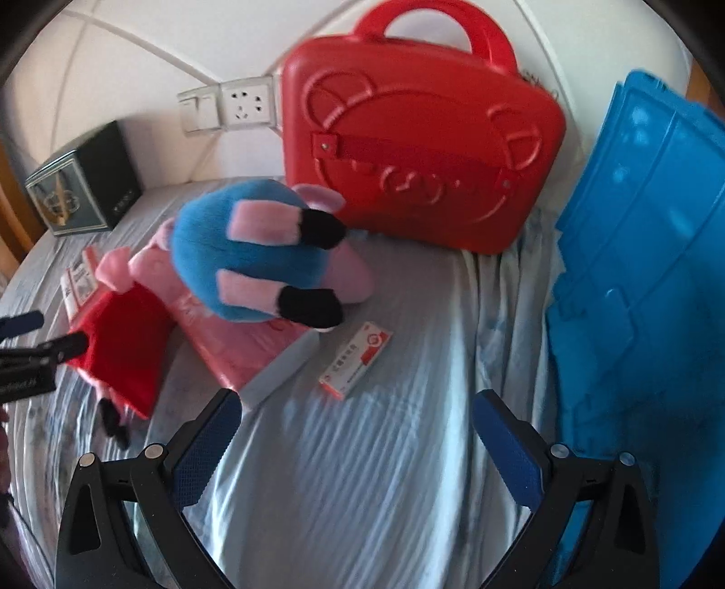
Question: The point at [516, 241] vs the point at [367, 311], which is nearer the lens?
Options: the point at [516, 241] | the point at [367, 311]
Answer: the point at [367, 311]

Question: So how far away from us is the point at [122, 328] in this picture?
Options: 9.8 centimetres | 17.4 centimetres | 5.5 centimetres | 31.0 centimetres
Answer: 17.4 centimetres

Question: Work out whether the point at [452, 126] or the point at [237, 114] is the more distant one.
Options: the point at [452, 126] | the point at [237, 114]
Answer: the point at [237, 114]

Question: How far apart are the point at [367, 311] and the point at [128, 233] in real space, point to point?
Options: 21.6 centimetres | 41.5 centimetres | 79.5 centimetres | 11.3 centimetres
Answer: 41.5 centimetres

